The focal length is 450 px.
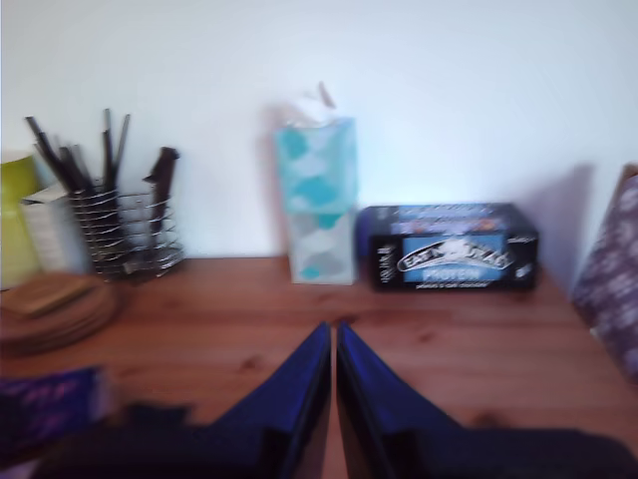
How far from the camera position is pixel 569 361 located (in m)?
0.503

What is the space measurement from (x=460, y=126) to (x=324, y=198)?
0.806 feet

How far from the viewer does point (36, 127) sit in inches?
26.30

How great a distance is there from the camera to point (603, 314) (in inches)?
23.93

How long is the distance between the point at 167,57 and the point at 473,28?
1.501 feet

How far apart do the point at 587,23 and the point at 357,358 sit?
28.14 inches

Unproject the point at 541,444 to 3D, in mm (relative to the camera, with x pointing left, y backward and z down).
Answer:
(-26, -55, 24)

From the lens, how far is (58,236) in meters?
0.745

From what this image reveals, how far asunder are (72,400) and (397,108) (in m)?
0.572

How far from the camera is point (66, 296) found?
639 millimetres

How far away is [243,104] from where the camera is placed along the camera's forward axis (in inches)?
28.38

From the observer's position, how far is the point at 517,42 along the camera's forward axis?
2.123ft

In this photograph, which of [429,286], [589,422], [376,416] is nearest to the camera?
[376,416]

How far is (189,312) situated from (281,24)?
44.4cm

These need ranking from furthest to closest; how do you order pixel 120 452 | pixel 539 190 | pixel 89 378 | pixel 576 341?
pixel 539 190
pixel 576 341
pixel 89 378
pixel 120 452

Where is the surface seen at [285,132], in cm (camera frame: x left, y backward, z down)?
(5.5, -62.1, -15.1)

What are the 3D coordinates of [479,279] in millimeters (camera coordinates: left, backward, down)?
(-221, -648, 54)

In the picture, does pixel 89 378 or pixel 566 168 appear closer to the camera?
pixel 89 378

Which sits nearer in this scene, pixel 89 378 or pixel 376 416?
pixel 376 416

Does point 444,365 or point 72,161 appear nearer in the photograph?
point 444,365

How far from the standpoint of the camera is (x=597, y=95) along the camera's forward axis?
2.183 feet

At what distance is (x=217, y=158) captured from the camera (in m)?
0.762

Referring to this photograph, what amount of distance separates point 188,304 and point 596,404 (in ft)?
1.746
